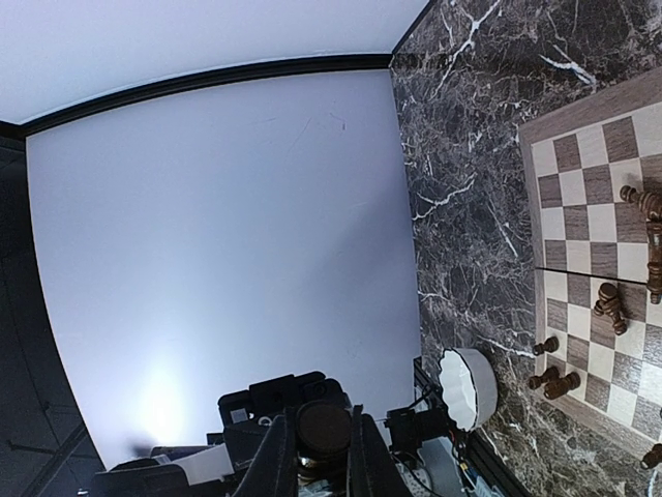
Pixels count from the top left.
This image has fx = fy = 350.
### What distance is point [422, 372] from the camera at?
0.783 metres

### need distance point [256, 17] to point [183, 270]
0.542 metres

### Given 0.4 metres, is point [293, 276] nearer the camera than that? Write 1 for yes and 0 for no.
0

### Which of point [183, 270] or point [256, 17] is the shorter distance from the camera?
Point [256, 17]

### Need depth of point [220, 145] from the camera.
0.736 metres

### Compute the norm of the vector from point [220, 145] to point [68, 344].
0.646 metres

